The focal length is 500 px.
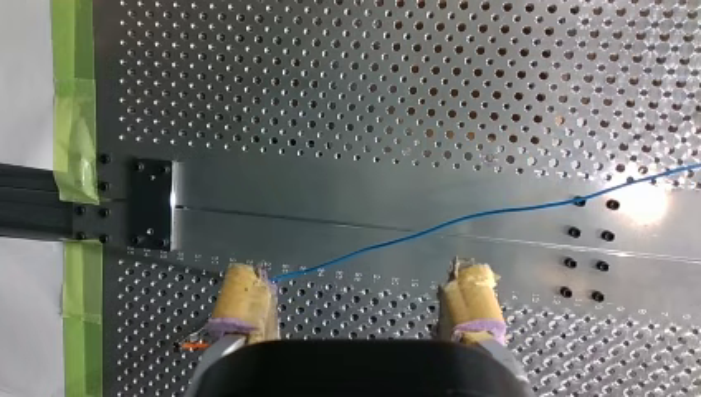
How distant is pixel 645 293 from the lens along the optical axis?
18.91 inches

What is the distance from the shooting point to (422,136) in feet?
1.621

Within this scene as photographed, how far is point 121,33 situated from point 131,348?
34.9 centimetres

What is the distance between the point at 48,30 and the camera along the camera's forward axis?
0.541 metres

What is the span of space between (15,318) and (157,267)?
0.671 feet

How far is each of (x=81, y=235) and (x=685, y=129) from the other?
62.9 cm

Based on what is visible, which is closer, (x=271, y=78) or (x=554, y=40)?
(x=554, y=40)

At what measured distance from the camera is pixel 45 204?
57.8 cm

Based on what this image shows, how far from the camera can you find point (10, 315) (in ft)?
1.977

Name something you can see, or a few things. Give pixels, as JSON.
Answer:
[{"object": "cable", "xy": [465, 217]}]

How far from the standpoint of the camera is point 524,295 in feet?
1.636

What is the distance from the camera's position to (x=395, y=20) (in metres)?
0.482

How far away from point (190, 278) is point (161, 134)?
16.0 centimetres

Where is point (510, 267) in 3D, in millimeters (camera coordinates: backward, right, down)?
(-497, 157, 55)

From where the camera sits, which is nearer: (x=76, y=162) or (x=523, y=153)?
(x=523, y=153)

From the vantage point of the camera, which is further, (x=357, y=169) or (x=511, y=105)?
(x=357, y=169)

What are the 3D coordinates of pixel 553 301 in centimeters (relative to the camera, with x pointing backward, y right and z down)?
(-49.5, 19.9, 8.9)

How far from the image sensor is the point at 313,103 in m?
0.510
